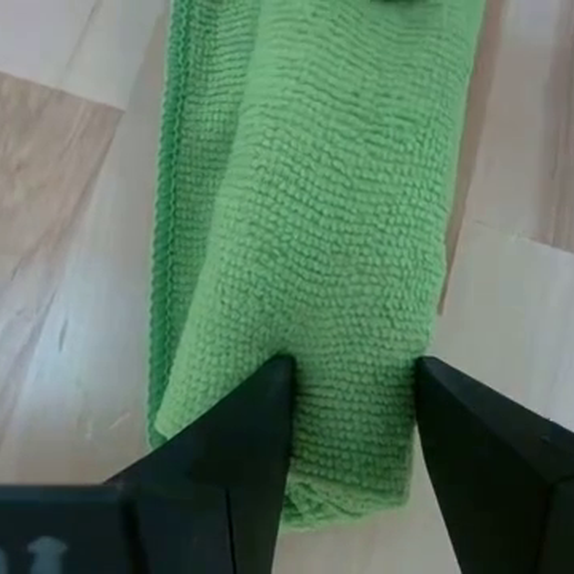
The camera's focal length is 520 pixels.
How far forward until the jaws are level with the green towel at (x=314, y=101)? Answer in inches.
0.6in
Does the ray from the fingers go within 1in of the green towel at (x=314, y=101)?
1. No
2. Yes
1
